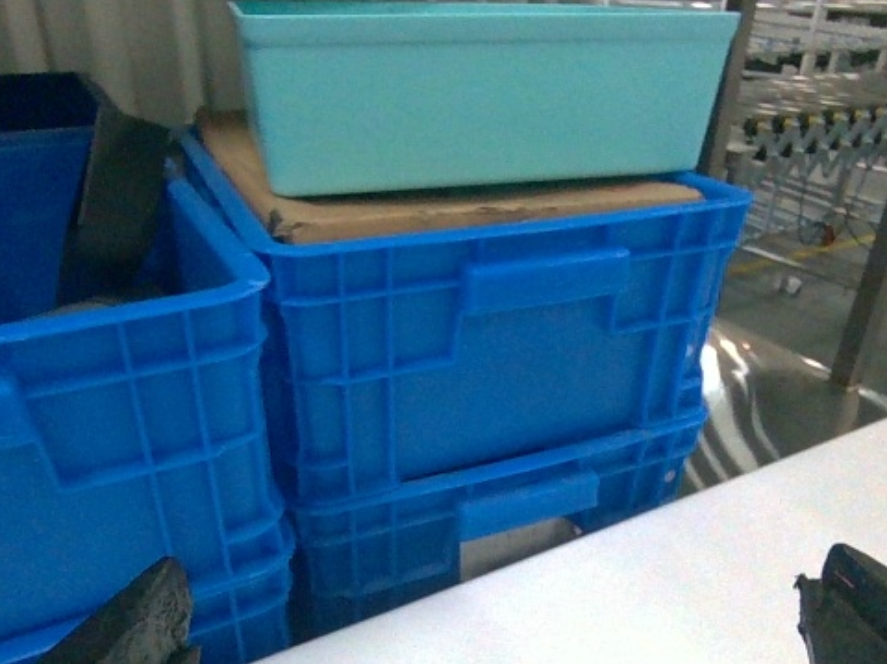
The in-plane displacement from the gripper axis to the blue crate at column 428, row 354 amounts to 1.2 cm left and 11.7 cm down.
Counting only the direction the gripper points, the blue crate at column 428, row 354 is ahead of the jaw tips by 31.1 cm.
